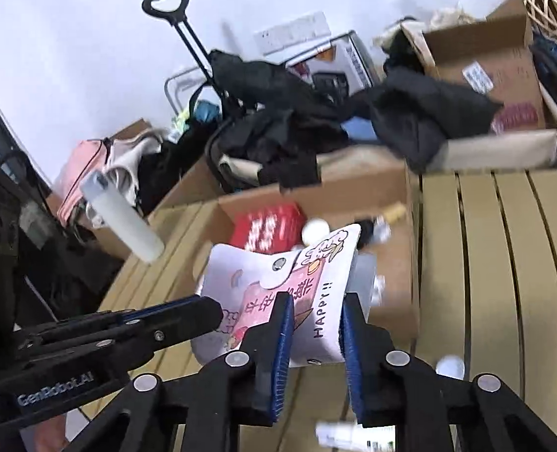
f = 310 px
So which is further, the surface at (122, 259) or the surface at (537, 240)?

the surface at (122, 259)

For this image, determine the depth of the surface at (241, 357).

81 mm

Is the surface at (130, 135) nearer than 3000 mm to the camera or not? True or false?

true

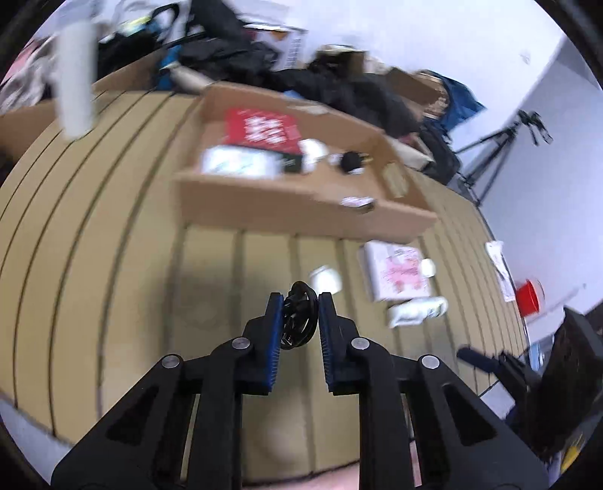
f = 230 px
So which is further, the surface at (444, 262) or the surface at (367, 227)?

the surface at (444, 262)

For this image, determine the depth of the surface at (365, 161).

420 mm

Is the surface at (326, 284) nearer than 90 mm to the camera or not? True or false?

false

